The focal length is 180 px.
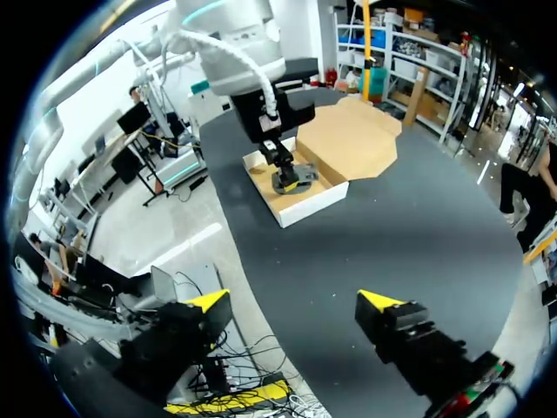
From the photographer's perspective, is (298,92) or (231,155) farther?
(298,92)

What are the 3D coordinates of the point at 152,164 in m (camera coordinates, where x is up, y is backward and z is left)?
(0.779, -1.795, 1.820)

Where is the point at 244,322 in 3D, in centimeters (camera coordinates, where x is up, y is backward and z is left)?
(-55.8, -89.6, 26.0)

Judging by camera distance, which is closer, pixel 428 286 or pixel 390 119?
pixel 428 286

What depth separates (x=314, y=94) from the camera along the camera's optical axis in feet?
2.385

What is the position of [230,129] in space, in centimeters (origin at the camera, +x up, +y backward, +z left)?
(34.6, -58.0, 22.4)

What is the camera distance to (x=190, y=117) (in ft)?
7.700

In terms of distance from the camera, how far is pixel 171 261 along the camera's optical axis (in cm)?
116.1

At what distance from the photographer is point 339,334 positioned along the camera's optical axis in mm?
220

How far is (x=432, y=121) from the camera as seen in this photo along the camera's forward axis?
170.3 centimetres

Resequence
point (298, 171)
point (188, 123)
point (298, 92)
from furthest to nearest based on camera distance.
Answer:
point (188, 123) → point (298, 92) → point (298, 171)

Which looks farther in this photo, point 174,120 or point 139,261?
point 174,120

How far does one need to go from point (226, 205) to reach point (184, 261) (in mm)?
1060

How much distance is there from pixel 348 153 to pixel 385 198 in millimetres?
121

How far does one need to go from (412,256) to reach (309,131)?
0.353 meters

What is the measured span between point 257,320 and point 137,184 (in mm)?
2498

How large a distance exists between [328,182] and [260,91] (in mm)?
240

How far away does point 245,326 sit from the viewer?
0.884m

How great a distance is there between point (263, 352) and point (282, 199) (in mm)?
853

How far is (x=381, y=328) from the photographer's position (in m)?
0.070

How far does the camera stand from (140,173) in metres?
1.995

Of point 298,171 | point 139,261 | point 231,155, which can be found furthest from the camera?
point 139,261

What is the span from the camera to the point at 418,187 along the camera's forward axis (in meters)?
0.351
